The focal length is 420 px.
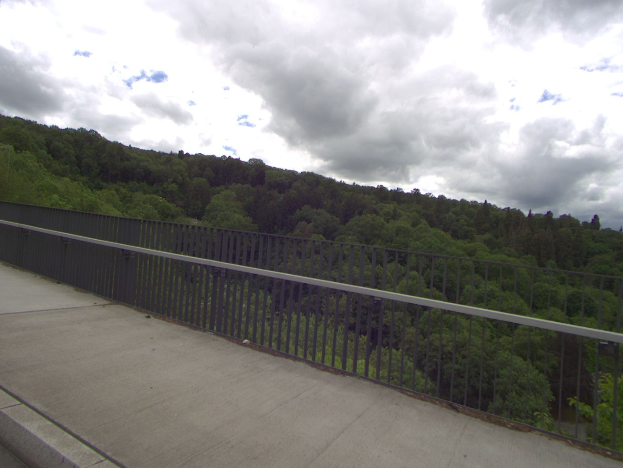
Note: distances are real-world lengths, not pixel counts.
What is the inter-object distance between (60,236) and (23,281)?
104 cm

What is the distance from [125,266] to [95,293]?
94cm

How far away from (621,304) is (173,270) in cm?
493

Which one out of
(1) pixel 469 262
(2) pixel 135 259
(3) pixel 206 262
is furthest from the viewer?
(2) pixel 135 259

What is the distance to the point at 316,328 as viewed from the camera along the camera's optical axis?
4070 cm

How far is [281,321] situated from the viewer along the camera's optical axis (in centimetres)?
4629

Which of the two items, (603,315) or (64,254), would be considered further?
(64,254)

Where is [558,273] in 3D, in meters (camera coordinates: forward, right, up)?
(3.53, 2.02, -0.32)

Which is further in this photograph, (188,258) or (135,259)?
(135,259)

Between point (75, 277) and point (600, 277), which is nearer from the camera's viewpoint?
point (600, 277)

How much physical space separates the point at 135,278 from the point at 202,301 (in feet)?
4.71

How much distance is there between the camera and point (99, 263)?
6.73 metres

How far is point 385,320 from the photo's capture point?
4.22 metres

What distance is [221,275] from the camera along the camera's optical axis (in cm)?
522

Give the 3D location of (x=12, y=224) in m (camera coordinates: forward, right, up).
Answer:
(8.21, -6.15, 0.19)

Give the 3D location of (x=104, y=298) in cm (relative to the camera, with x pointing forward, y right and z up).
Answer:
(649, -335, -100)

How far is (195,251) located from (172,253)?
42 centimetres

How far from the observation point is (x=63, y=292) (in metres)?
6.64

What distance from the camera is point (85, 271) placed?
22.5ft

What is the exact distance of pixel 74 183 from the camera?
6414cm

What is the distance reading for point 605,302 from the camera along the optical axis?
3.35 metres

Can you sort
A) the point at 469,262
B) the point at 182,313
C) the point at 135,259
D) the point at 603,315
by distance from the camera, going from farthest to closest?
1. the point at 182,313
2. the point at 135,259
3. the point at 469,262
4. the point at 603,315

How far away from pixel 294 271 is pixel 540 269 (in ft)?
7.85
